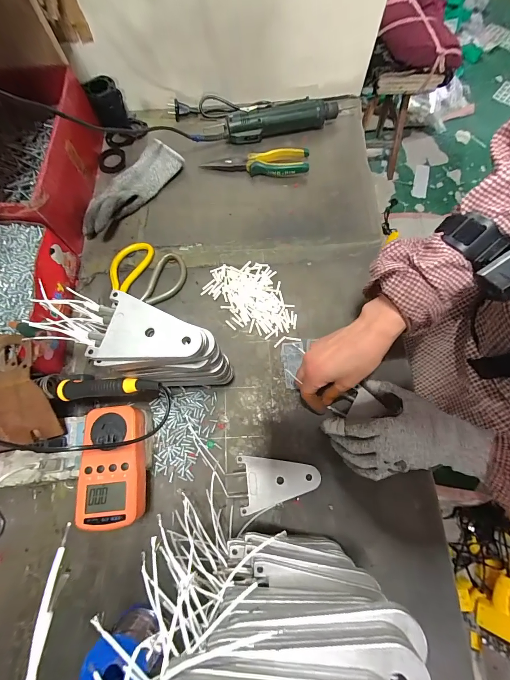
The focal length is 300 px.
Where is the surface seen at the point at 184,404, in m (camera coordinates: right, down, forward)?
(-0.098, 0.089, 0.421)

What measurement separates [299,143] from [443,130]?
1.391m

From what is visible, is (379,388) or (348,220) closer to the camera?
(379,388)

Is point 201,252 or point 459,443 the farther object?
point 201,252

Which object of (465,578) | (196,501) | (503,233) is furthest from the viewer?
(465,578)

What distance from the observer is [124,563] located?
1.172 feet

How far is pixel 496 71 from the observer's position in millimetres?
1548

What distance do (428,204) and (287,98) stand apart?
1066mm

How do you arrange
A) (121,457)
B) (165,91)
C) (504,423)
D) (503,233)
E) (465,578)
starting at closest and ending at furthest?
1. (503,233)
2. (121,457)
3. (504,423)
4. (165,91)
5. (465,578)

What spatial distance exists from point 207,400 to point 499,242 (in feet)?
1.227

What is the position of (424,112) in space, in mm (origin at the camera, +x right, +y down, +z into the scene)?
(807, -1082, 1446)

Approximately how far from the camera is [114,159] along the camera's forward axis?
1.887 ft

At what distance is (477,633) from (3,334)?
1303mm

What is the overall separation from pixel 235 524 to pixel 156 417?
0.169 metres

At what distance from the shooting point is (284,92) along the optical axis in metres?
0.606

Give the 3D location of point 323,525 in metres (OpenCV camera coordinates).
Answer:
(0.084, 0.226, 0.371)

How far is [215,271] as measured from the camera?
0.488 m

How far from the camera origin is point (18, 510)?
39.2 cm

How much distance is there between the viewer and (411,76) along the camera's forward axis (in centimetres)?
102.3

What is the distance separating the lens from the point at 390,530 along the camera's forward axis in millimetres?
368

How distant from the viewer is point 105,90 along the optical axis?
554 millimetres

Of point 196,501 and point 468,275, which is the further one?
point 196,501

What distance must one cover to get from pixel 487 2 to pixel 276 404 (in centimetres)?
248.3
